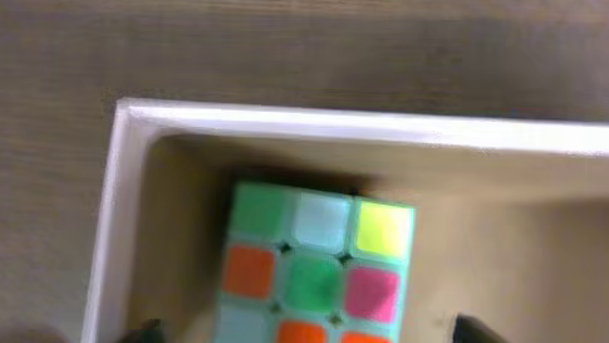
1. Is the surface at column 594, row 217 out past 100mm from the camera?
yes
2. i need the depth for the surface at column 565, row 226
173mm
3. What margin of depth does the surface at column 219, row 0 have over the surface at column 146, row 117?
119mm
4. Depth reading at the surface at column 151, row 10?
211mm
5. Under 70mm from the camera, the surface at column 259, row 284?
no
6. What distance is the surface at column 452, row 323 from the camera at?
171mm
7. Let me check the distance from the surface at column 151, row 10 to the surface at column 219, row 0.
36mm
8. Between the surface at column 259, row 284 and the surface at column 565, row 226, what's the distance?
134mm
